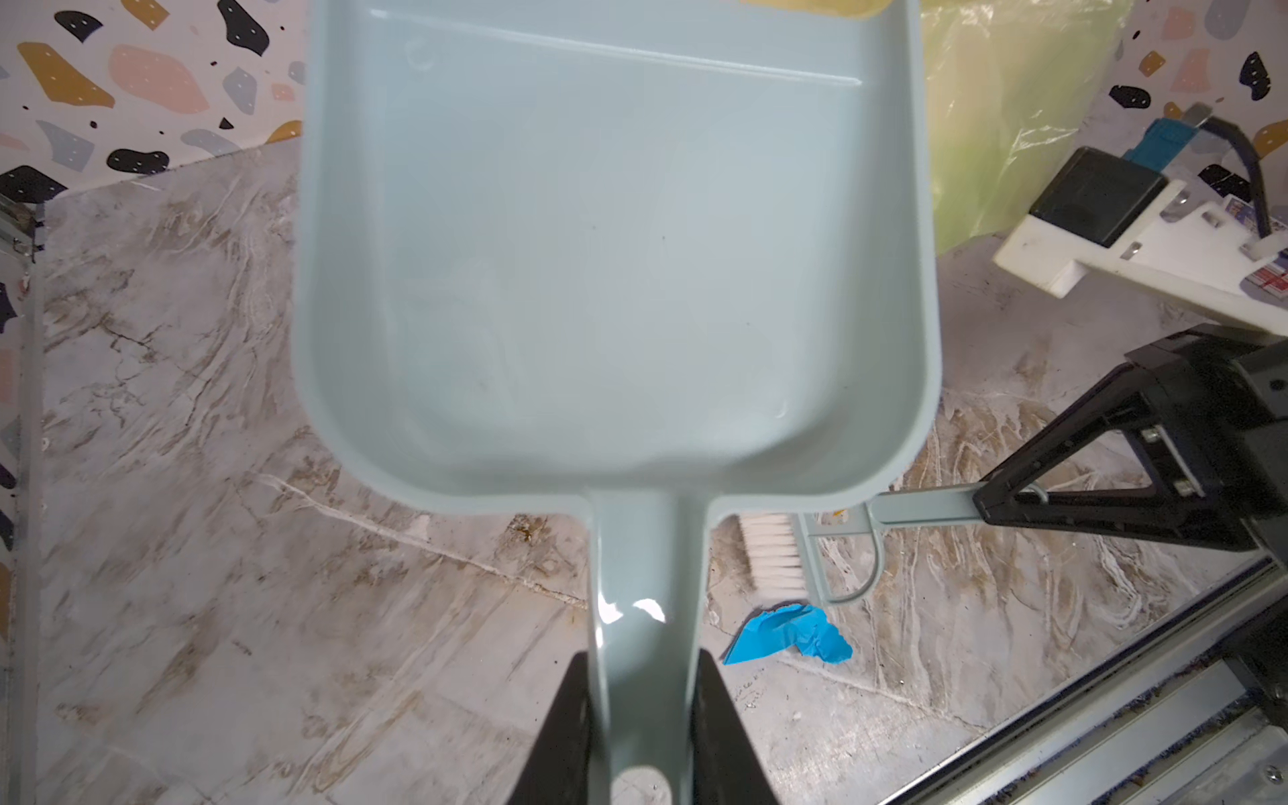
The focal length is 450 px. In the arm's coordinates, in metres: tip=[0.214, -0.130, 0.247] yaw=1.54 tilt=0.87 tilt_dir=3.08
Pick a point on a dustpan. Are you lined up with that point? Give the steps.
Dustpan: pixel (614, 280)
Where the gripper would land if it went straight down: (631, 687)
Gap right in the image ~ -0.004 m
Gap up in the image ~ 0.080 m
Image right, in the arm's axes = (cos(yaw), sin(yaw)) = (cos(1.54), sin(1.54)) = (0.031, 1.000)
Image up, in the arm's axes = (-sin(yaw), cos(yaw)) = (-1.000, 0.031)
Move = gap right * image right + gap up * image up = -0.004 * (0.031, 1.000) + 0.080 * (-1.000, 0.031) = (-0.080, -0.002) m
Goal = tip + move = (0.214, -0.130) + (-0.080, -0.002) = (0.134, -0.132) m
Length of the move = sqrt((-0.080)**2 + (-0.002)**2) = 0.080 m
Lined up (within 0.02 m)? 0.080 >= 0.02, so no
